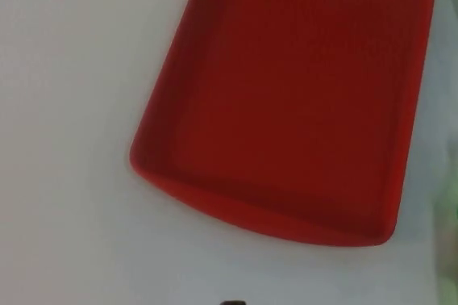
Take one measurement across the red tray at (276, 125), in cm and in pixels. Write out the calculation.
Real size ≈ 26.1 cm
Opposite edges: (157, 83), (411, 126)
Size in pixels = √((411 − 157)² + (126 − 83)²) = 258 px
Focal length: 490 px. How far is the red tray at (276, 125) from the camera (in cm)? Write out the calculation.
Distance = focal length × real size ÷ size in pixels = 490 × 26.1 ÷ 258 = 49.6 cm
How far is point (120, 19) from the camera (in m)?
0.512
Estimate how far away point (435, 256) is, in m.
0.478
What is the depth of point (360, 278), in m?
0.459
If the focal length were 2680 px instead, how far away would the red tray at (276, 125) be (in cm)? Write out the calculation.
Distance = focal length × real size ÷ size in pixels = 2680 × 26.1 ÷ 258 = 271.1 cm
